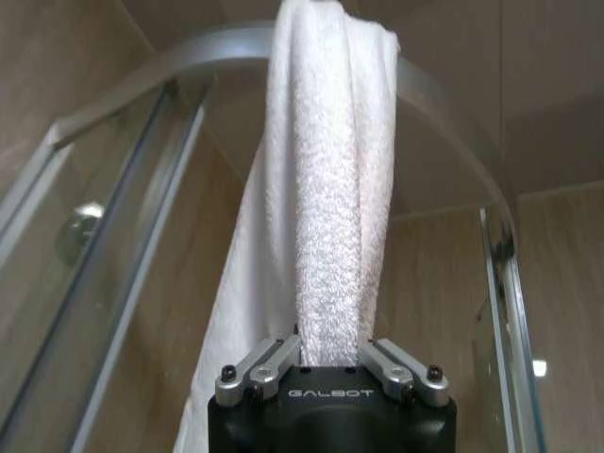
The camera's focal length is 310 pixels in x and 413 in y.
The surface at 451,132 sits 45.8 cm from the camera.
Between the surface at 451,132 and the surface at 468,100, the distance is 46.1 cm.
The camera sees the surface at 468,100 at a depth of 83.2 cm.
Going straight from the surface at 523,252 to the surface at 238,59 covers 94.0 cm.
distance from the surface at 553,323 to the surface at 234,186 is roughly 105.6 cm
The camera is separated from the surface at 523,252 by 94.1 cm.
